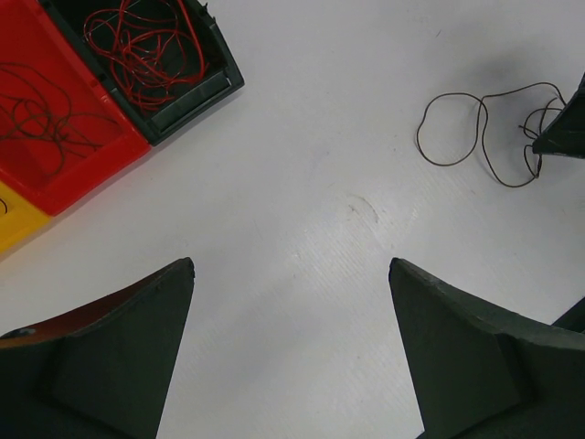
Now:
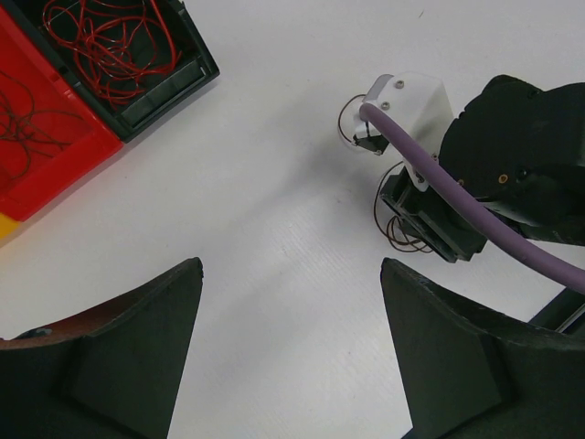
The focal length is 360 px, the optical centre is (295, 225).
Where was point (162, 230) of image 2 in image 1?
[183, 230]
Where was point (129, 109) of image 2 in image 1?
[158, 114]
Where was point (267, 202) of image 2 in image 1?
[284, 207]
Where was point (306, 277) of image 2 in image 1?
[319, 281]
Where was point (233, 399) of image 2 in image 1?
[243, 397]
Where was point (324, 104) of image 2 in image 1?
[342, 116]
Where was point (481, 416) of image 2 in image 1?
on the gripper
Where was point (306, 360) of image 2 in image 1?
[316, 363]
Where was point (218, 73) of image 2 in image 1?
[242, 84]
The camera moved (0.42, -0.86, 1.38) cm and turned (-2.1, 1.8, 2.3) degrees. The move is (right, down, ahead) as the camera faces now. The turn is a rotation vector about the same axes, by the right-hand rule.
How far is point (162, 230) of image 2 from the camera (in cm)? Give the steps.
In image 1: (183, 230)
Lens distortion: small
With the camera's turn undone = (183, 230) rotated by (2.1, -1.8, -2.3) degrees = (171, 222)
Disparity in x = 171 - 162 = 9 px, too small to triangulate
Depth ≈ 36.6 cm
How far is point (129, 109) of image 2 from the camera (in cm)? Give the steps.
In image 1: (158, 114)
Lens distortion: small
With the camera's turn undone = (158, 114) rotated by (2.1, -1.8, -2.3) degrees = (138, 104)
Disparity in x = 138 - 129 = 9 px, too small to triangulate
Depth ≈ 33.2 cm
